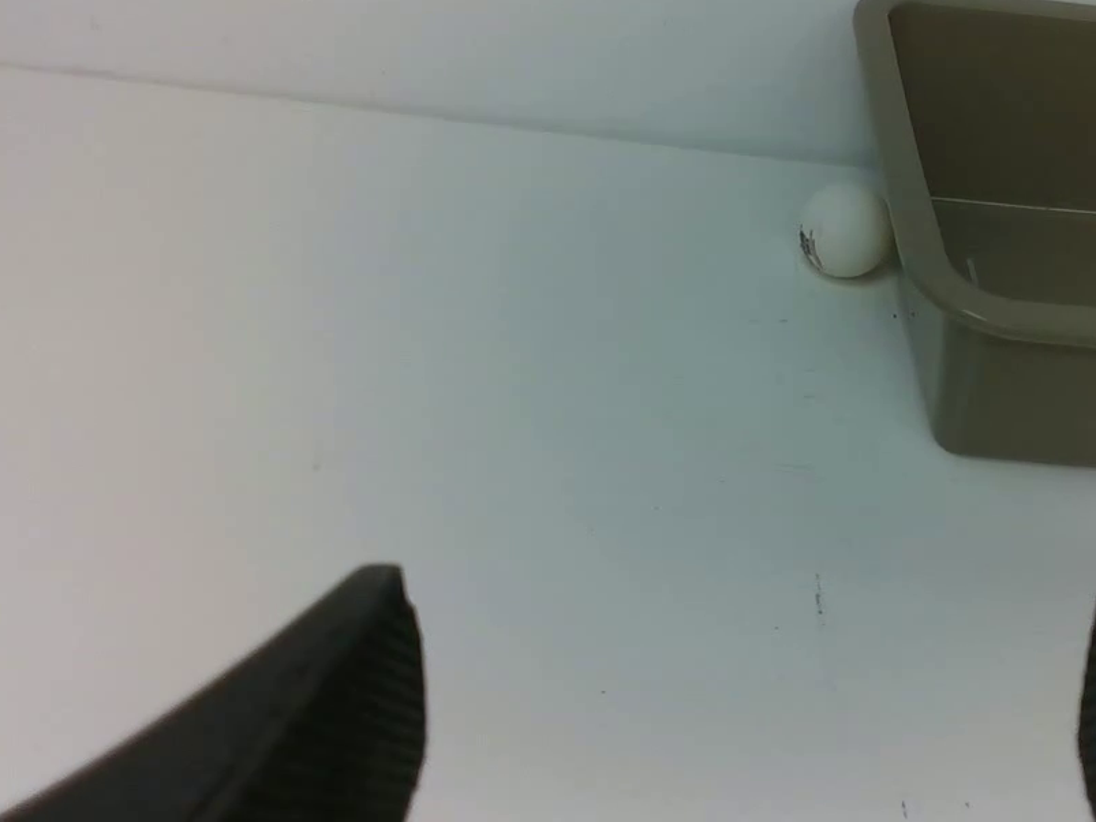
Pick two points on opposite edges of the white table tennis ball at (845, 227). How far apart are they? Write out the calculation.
Physical size ≈ 3.9 cm
Endpoints: (845, 183), (845, 277)
Size in pixels = 277 - 183 = 94 px
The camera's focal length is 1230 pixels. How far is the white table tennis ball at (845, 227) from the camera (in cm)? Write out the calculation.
Depth = focal length * physical size / size in pixels = 1230 * 3.9 / 94 = 51.0 cm
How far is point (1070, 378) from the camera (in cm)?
40.5
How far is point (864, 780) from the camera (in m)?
0.353
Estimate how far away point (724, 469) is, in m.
0.436
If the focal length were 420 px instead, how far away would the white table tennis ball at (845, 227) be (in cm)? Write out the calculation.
Depth = focal length * physical size / size in pixels = 420 * 3.9 / 94 = 17.4 cm
